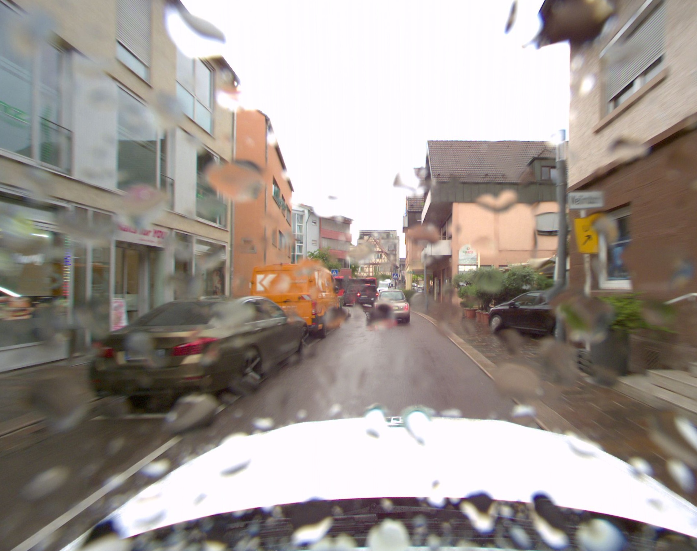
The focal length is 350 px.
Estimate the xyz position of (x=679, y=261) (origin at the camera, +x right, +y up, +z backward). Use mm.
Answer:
(4399, 194, -4100)

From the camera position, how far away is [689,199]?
392 centimetres

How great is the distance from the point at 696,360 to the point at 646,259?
5.38 feet

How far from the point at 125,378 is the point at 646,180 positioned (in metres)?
7.66

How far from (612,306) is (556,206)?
3.16m

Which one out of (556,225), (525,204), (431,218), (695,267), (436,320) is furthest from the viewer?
(431,218)

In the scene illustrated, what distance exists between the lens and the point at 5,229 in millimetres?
7720

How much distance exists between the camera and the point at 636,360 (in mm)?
4805

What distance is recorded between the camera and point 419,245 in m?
32.3

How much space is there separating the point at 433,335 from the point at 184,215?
28.3 feet

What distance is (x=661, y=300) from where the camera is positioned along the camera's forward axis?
4.41 m

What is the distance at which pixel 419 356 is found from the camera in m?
7.51

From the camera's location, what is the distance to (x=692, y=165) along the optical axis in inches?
153

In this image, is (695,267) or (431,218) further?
(431,218)

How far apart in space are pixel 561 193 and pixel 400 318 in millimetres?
9596

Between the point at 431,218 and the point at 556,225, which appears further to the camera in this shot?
the point at 431,218

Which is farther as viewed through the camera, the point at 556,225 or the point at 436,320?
the point at 436,320

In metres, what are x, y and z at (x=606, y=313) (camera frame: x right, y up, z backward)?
(3.79, -0.55, -4.64)

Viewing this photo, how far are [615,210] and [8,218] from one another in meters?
10.5

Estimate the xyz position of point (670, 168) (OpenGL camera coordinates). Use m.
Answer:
(4.42, 1.45, -4.27)

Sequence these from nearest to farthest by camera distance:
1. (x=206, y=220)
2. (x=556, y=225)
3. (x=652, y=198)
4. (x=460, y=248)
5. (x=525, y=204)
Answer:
(x=652, y=198) < (x=556, y=225) < (x=206, y=220) < (x=460, y=248) < (x=525, y=204)

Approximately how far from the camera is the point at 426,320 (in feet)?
53.7

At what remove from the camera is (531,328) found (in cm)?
926
